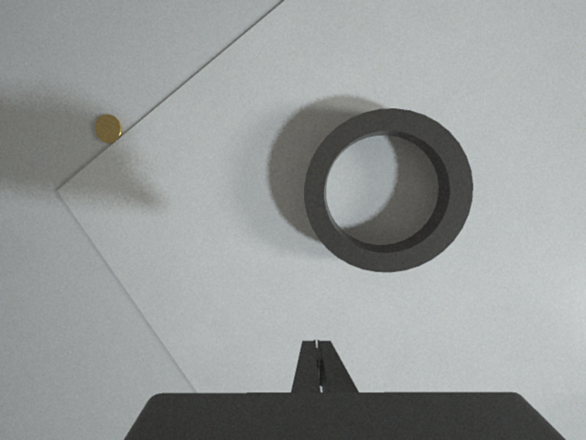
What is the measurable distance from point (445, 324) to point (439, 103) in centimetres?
15.3

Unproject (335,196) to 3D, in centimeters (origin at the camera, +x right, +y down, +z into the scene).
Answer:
(3.0, -1.7, 22.9)

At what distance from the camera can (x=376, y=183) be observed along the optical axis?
0.732 ft

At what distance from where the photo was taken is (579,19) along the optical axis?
0.630 feet

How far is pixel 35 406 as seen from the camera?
11.81 inches

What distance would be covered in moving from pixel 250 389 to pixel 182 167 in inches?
7.27

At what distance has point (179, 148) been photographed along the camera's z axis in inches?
9.49

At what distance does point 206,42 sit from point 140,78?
5.7 centimetres

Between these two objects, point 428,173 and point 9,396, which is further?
point 9,396

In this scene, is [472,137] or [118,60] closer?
[472,137]

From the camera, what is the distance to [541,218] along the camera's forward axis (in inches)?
8.28

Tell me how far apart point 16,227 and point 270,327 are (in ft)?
0.77

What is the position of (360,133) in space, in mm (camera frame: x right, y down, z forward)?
(41, -53, 197)

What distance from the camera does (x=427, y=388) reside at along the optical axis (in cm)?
23.8

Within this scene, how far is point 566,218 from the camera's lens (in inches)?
8.19

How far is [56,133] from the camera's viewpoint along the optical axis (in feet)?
0.84
